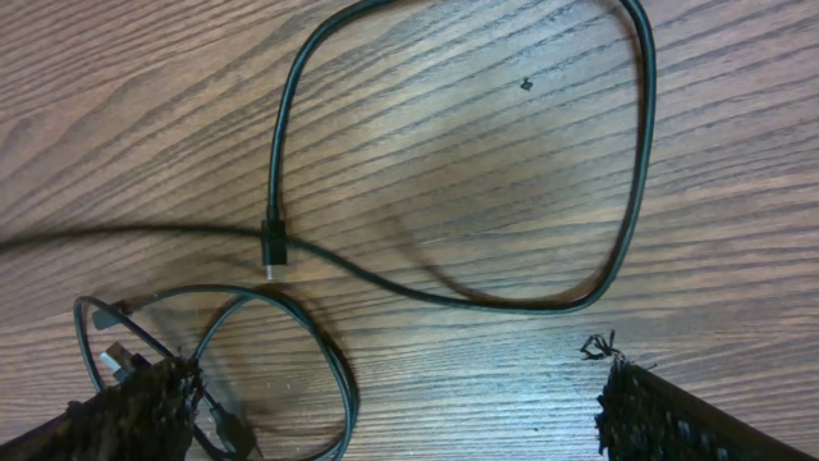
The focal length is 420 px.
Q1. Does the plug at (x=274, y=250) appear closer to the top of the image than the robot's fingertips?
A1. Yes.

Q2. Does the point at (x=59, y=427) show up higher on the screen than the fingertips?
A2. No.

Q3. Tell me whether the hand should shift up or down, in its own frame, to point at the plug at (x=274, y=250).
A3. The gripper should go down.

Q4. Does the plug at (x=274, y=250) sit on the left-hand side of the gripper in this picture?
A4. Yes.

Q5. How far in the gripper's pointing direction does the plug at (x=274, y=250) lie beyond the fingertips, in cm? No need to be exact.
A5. 12 centimeters or so.

